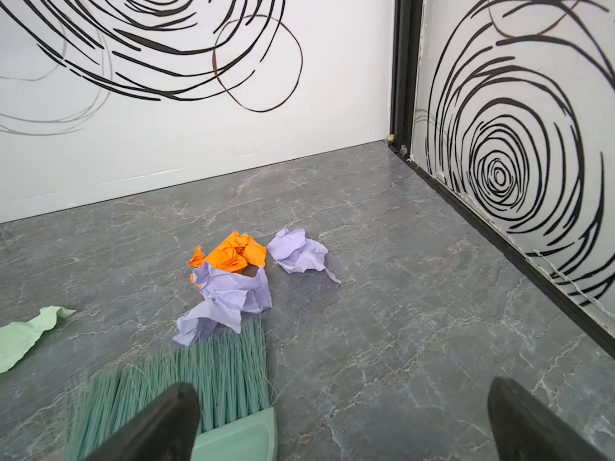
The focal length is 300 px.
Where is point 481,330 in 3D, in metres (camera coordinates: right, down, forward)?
(0.130, 0.070, 0.215)

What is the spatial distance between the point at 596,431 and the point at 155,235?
40.8 cm

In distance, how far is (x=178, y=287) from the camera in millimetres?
300

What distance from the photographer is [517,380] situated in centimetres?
18.6

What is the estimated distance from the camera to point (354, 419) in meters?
0.189

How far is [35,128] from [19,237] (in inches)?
5.19

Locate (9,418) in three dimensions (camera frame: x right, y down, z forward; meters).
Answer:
(-0.197, 0.117, 0.230)

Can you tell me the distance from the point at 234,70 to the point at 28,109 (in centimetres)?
25.1

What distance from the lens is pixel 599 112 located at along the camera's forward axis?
21.1 cm

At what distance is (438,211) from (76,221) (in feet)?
1.442

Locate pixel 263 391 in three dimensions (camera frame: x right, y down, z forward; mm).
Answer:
(-28, 99, 208)

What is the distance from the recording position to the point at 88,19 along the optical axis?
0.376m

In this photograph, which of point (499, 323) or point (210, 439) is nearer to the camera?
point (210, 439)

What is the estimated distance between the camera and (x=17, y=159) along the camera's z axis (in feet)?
1.443

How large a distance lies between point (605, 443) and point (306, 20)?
488 mm

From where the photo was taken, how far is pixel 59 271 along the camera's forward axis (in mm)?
343

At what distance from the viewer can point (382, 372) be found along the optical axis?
0.207m

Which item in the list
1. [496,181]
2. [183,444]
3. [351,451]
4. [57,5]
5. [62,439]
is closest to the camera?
[183,444]

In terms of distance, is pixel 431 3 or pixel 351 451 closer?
pixel 351 451

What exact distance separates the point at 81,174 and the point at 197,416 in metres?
0.474

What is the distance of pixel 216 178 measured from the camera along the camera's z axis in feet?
1.484

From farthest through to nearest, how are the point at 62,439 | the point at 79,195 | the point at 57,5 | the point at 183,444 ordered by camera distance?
the point at 79,195 → the point at 57,5 → the point at 62,439 → the point at 183,444

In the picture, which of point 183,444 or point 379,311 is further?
point 379,311
